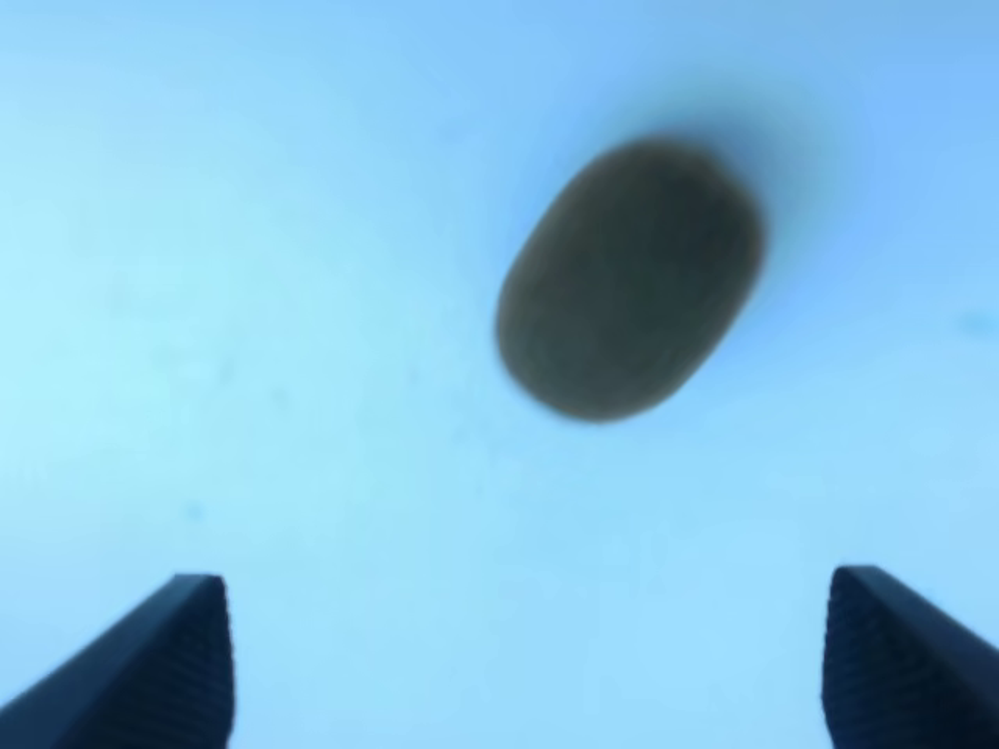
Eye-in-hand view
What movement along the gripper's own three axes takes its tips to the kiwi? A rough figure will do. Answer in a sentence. Relative to the gripper's fingertips, the kiwi is positioned 3 centimeters right, 1 centimeter up and 11 centimeters forward.
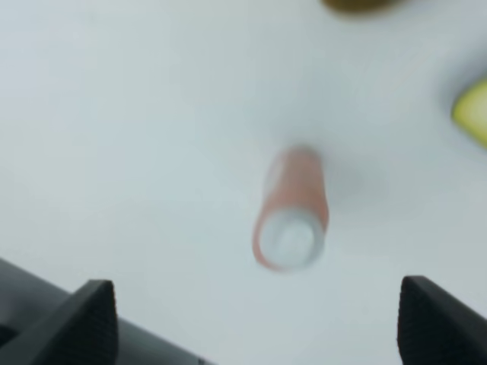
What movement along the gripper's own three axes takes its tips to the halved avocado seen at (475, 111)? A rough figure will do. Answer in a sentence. Relative to the gripper's fingertips, the halved avocado seen at (475, 111) is positioned 12 centimeters right, 1 centimeter up and 15 centimeters forward.
